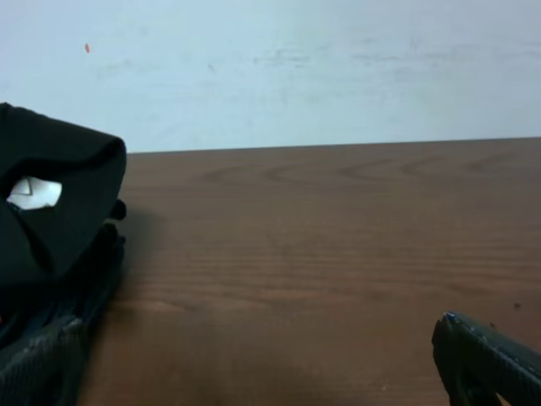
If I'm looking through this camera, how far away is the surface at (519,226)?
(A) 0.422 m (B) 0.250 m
A
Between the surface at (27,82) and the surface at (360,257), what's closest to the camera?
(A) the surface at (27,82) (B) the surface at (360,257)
B
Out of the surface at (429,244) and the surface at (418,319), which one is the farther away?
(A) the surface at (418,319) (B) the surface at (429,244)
B
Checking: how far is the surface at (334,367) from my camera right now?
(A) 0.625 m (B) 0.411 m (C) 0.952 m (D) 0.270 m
D
